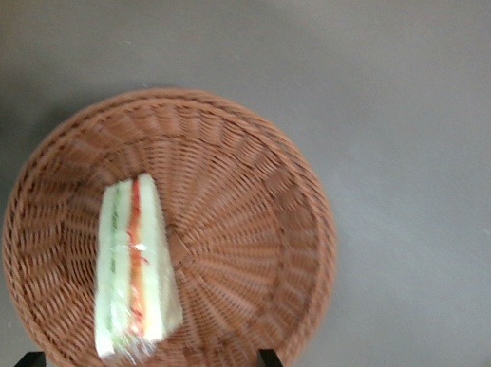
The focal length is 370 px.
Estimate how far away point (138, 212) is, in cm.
31.0
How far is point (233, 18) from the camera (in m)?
0.341
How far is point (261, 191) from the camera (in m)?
0.351
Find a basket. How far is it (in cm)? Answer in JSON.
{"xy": [228, 215], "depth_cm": 35.2}
